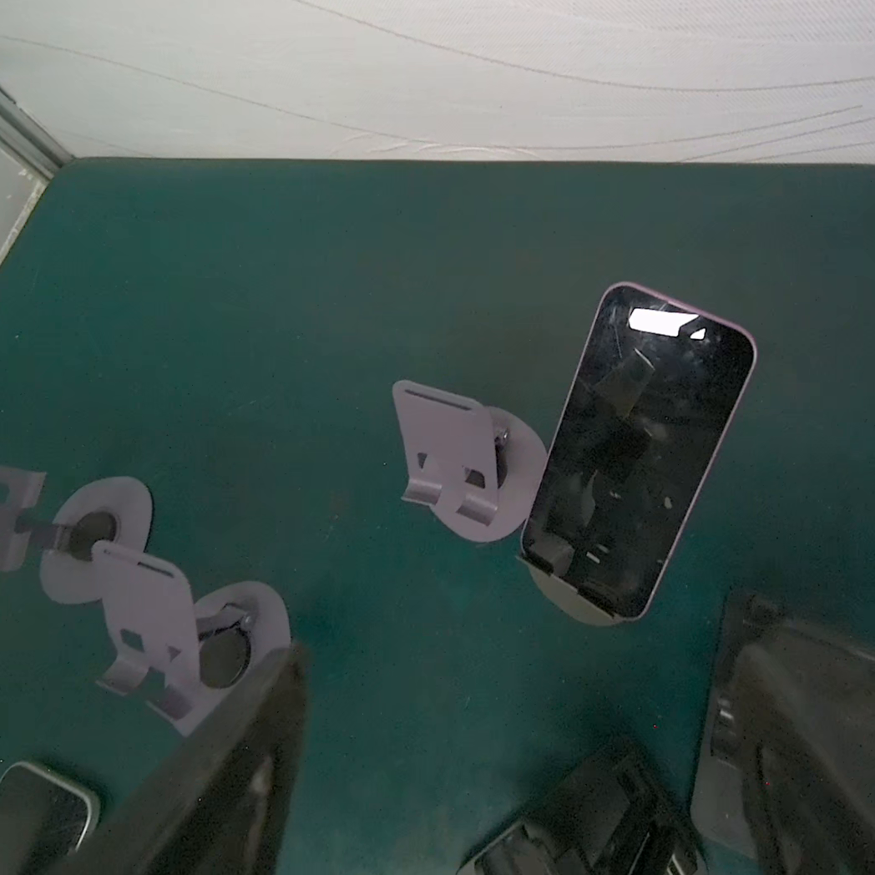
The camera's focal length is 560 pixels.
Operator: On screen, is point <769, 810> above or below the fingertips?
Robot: Point <769, 810> appears below the fingertips in the frame.
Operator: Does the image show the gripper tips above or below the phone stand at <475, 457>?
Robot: In the image, the gripper tips are below the phone stand at <475, 457>.
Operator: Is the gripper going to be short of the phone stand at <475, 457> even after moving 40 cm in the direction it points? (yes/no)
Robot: No.
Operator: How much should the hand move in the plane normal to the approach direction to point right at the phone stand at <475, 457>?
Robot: To line the gripper up with the phone stand at <475, 457> in its own frame, it should move 2.0 cm left and 9.5 cm down.
